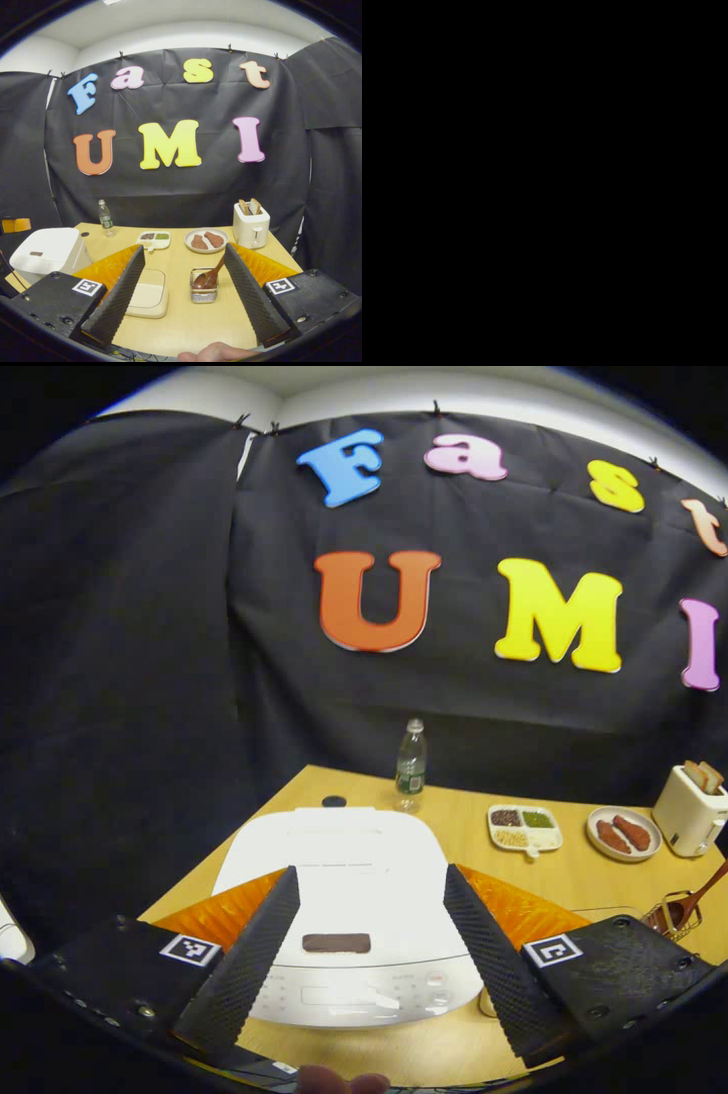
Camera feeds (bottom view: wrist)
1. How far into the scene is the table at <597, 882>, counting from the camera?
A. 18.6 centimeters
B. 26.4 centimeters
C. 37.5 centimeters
C. 37.5 centimeters
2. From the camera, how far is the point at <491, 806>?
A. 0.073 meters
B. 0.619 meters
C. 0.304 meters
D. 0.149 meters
B. 0.619 meters
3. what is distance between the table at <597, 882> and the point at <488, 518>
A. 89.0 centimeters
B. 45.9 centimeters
A. 89.0 centimeters
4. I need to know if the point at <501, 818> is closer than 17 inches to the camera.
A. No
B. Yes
A. No
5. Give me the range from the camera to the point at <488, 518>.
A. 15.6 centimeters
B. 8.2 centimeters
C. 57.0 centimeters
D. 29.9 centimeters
C. 57.0 centimeters
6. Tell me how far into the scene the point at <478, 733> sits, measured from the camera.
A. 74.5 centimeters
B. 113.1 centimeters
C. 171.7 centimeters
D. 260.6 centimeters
A. 74.5 centimeters
